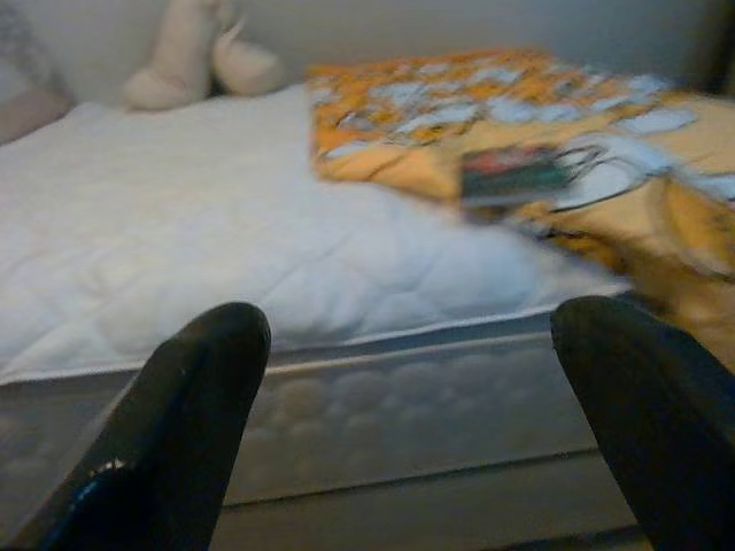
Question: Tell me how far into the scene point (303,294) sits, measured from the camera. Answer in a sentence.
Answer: Point (303,294) sits about 21.3 inches away.

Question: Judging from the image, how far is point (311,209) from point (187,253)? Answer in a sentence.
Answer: It comes to 7.0 inches.

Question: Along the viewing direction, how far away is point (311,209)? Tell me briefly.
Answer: Maybe 26.2 inches.

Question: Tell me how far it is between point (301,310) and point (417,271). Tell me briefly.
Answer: Best guess: 5.6 inches.

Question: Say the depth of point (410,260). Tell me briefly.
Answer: Estimated at 21.9 inches.

